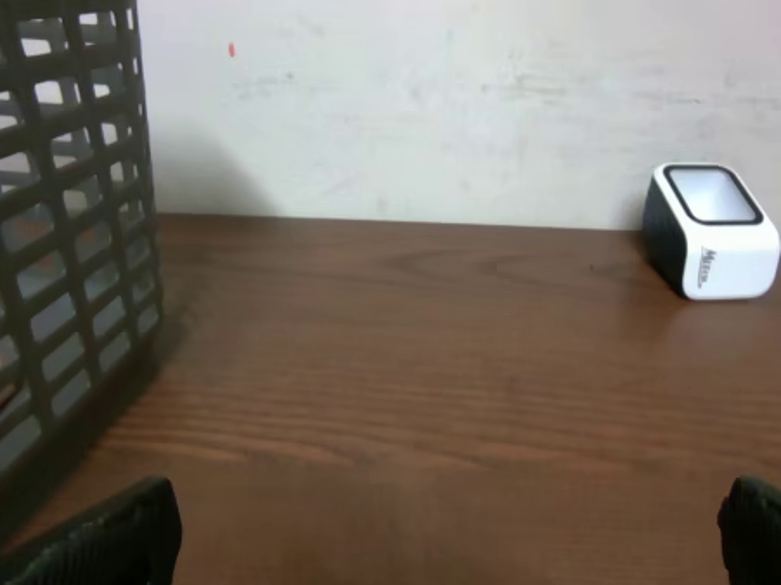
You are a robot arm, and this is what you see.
Depth of the white barcode scanner from the viewer? Roughly is fine.
Approximately 47 cm.
the white barcode scanner, width
Roughly is fine.
Approximately 11 cm.
